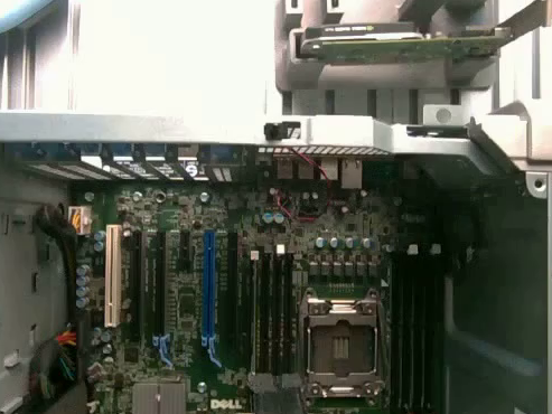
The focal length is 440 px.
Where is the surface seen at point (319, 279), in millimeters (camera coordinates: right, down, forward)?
(38, 64, 390)

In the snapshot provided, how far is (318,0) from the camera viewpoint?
1.341 feet

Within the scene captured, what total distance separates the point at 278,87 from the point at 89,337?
0.908 feet

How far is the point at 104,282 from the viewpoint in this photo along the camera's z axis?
375 mm

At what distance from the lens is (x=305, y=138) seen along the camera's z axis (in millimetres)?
243

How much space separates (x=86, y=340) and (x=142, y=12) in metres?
0.298

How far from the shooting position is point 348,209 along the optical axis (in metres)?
0.393

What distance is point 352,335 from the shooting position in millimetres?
386

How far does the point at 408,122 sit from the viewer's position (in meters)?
0.425

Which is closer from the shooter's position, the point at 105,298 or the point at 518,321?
the point at 518,321

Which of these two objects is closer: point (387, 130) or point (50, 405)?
point (387, 130)

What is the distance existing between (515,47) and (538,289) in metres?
0.274

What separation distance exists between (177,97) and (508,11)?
0.329 m

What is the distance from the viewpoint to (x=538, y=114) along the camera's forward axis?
255 millimetres

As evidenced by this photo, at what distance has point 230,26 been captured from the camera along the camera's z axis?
0.410 m

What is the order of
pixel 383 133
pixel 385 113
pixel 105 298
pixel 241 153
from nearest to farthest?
pixel 383 133, pixel 241 153, pixel 105 298, pixel 385 113

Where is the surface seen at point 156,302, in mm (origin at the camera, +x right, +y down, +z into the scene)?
(-103, 82, 373)

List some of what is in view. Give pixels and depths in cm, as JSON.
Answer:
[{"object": "grey holder", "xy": [367, 69], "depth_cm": 41.4}, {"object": "motherboard", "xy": [233, 316], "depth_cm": 37.9}, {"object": "bare cpu socket", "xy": [339, 344], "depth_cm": 38.5}, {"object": "graphics card", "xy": [401, 45], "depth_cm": 34.8}]
